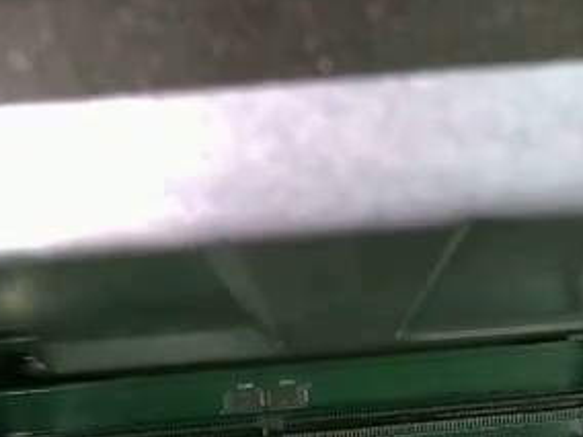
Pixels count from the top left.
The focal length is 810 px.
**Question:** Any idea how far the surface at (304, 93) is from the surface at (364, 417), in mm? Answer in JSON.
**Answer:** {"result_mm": 147}

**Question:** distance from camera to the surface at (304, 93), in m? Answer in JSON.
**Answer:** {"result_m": 0.027}

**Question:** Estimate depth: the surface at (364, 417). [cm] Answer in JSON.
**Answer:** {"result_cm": 16.7}

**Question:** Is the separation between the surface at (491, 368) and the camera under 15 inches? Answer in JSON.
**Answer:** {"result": true}

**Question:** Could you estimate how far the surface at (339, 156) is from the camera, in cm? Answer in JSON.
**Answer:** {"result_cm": 2.7}

